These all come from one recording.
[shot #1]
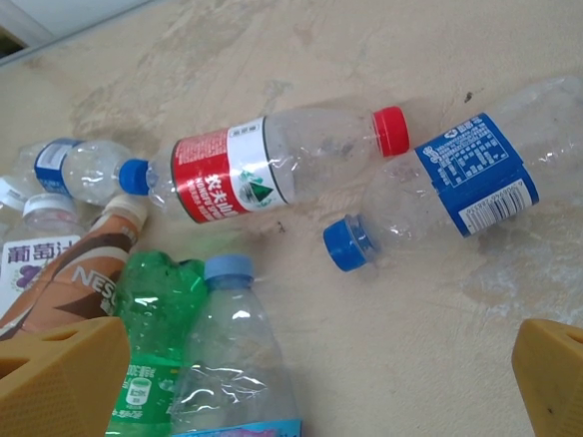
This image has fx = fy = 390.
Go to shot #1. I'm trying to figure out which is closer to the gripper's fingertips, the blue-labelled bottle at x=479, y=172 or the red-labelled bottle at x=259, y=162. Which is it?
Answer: the blue-labelled bottle
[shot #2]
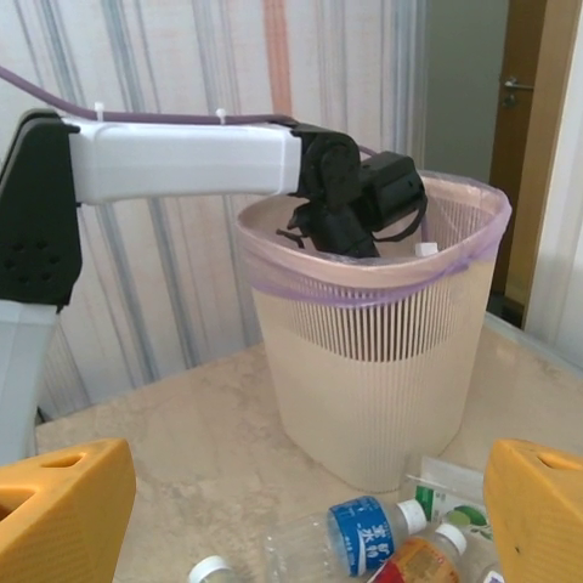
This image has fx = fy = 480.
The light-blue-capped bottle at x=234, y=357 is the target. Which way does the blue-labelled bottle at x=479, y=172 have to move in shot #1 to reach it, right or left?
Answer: left
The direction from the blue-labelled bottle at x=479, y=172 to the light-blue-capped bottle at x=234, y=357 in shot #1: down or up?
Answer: down
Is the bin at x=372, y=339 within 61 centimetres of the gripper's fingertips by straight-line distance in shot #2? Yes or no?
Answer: yes
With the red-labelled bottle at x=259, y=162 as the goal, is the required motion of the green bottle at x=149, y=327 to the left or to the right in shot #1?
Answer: right
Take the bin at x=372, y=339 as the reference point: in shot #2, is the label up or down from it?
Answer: down
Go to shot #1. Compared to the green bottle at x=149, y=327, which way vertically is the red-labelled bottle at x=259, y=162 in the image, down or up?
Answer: up
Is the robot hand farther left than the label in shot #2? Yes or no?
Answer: yes
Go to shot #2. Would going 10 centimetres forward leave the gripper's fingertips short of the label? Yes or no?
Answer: yes
